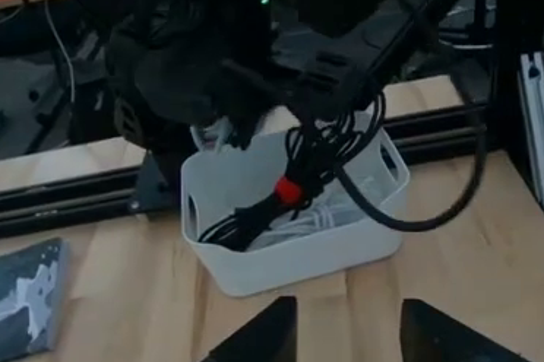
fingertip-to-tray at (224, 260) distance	11.7 inches.
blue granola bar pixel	Not visible.
